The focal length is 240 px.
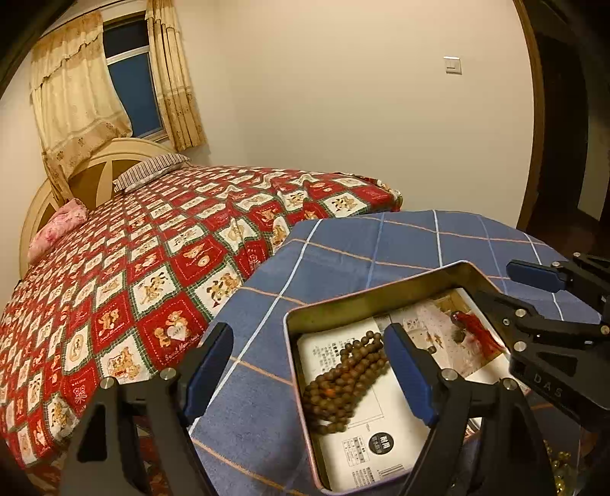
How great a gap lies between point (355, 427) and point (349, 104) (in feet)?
5.247

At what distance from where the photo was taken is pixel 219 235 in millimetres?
401

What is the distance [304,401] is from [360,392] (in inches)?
1.71

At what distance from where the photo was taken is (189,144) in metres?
1.713

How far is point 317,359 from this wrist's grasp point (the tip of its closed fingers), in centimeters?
8.7

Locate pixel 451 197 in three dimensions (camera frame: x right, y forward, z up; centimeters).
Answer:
(83.9, 115.1, 38.3)

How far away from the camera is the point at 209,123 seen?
1857 mm

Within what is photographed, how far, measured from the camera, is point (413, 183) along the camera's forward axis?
128.2 centimetres

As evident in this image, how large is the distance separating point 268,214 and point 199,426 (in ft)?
1.220

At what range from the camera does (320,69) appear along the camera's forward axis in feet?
3.890

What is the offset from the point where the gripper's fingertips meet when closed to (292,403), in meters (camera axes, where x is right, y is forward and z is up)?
(-0.012, 0.038, -0.081)

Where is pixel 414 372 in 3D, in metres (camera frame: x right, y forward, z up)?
(0.042, 0.078, -0.043)

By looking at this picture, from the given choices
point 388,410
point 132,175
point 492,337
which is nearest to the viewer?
point 388,410

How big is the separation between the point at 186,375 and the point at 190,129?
7.369ft

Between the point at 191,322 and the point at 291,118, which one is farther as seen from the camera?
the point at 291,118

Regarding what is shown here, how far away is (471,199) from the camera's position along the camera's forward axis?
1060 mm

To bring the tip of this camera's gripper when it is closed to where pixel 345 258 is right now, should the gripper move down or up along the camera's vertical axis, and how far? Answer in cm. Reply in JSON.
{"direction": "up", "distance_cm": 4.0}

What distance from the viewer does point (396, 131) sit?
1.154 meters

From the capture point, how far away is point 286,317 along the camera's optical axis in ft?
0.622

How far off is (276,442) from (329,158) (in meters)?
1.744

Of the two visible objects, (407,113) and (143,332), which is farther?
(407,113)

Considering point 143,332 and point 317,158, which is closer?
point 143,332

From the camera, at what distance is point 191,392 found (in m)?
0.066

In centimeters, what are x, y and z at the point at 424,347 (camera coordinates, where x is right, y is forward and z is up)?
(11.0, 19.1, -8.0)

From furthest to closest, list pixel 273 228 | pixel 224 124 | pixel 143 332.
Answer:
1. pixel 224 124
2. pixel 273 228
3. pixel 143 332

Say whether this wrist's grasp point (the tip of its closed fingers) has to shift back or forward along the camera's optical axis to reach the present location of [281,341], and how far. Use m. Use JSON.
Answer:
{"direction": "forward", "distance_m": 0.088}
